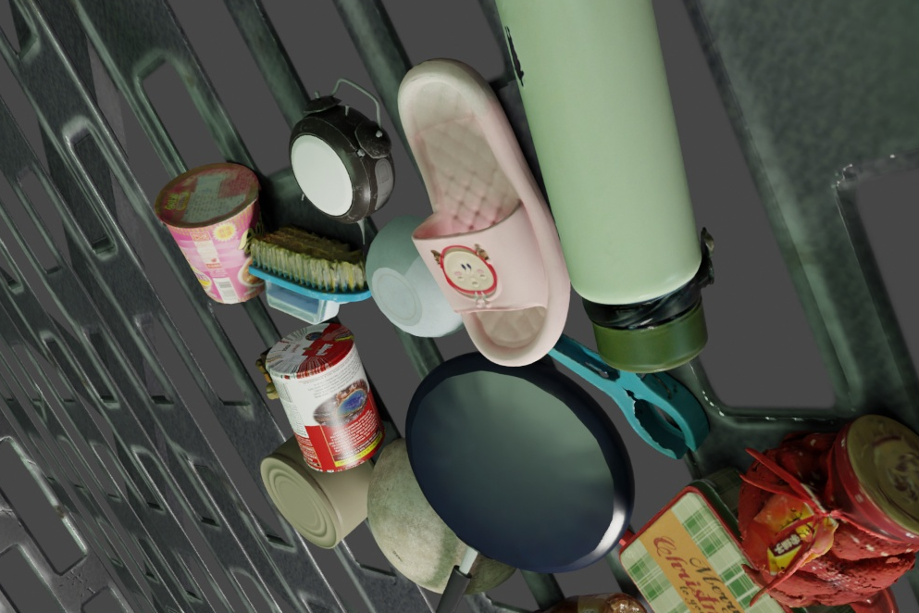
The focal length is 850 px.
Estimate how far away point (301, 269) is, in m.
0.727
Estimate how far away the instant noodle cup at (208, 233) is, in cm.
80.9
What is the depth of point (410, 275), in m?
0.658
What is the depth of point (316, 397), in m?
0.780
